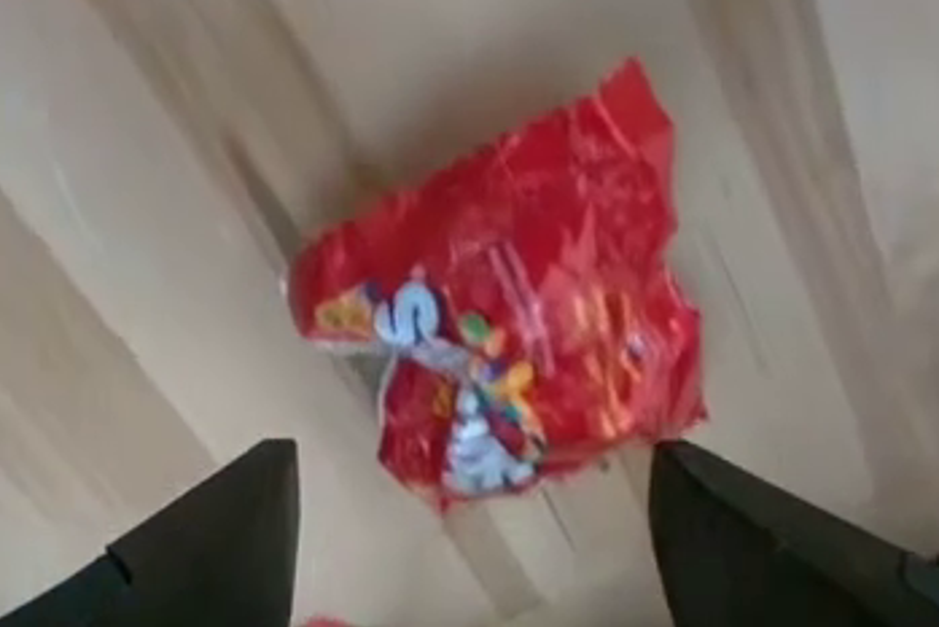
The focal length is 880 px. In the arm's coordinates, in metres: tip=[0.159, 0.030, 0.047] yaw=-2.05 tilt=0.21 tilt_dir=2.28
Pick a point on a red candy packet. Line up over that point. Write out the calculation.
Red candy packet: at (499, 335)
Going straight down, the gripper lands at: (501, 344)
Error right in the picture ≈ 0.000 m
Error up in the picture ≈ 0.002 m
Picture right, in the arm's axes = (cos(yaw), sin(yaw)) = (cos(-2.05), sin(-2.05)) = (-0.461, -0.887)
Picture up, in the arm's axes = (-sin(yaw), cos(yaw)) = (0.887, -0.461)
Move = error right × picture right + error up × picture up = 0.000 × (-0.461, -0.887) + 0.002 × (0.887, -0.461) = (0.002, -0.001) m
Goal = tip + move = (0.159, 0.030) + (0.002, -0.001) = (0.161, 0.029) m
Length of the move = √(0.002² + (-0.001)²) = 0.002 m
Lined up before moving (within 0.02 m)? 0.002 < 0.02, so yes
